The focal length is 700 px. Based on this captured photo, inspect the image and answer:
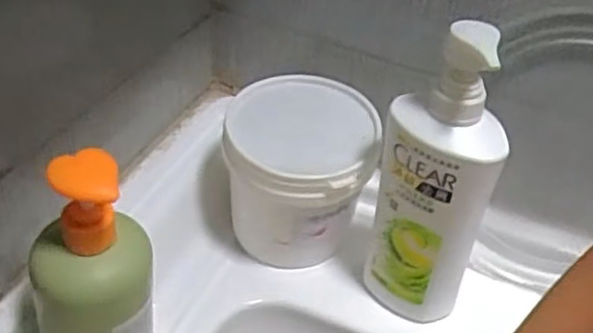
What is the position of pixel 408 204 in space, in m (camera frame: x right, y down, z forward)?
(0.081, 0.028, 0.504)

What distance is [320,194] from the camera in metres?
0.532

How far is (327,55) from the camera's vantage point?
24.33 inches

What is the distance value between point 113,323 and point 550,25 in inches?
15.04

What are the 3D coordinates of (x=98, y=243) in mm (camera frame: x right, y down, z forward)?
(-117, 46, 422)

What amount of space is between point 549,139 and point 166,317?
34.1 cm

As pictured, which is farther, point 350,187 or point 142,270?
point 350,187

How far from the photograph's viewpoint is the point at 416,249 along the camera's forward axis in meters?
0.520

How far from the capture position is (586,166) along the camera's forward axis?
57.1 cm

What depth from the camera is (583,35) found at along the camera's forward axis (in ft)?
1.717

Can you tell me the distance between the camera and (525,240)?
60.4cm

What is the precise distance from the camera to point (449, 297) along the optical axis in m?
0.555

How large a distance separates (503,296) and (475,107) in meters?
0.222

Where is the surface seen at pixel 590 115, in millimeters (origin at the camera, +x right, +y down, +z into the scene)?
(236, -41, 551)

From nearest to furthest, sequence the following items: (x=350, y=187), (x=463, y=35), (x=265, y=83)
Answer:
(x=463, y=35), (x=350, y=187), (x=265, y=83)

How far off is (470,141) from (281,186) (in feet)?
0.477

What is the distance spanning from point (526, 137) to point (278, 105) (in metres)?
0.209

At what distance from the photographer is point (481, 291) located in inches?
24.14

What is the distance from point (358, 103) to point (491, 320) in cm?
22.1

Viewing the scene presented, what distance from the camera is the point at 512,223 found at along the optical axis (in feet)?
1.991

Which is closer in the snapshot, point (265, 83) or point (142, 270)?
point (142, 270)

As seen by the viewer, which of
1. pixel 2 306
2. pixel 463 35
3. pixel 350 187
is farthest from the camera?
pixel 350 187
